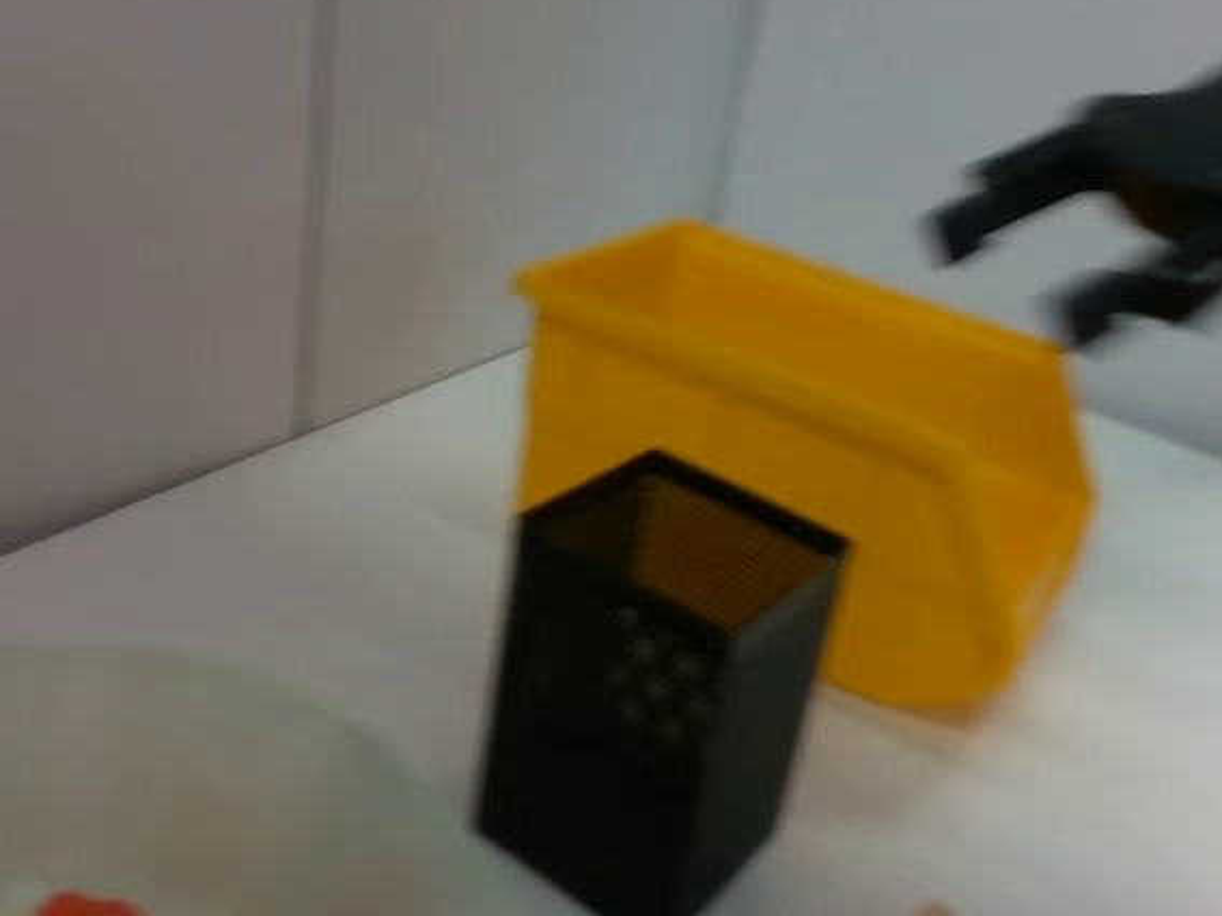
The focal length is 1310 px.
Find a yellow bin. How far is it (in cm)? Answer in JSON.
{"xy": [912, 425], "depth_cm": 44.6}
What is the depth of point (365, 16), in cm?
54.1
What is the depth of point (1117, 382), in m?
0.854
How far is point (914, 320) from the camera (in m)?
0.576
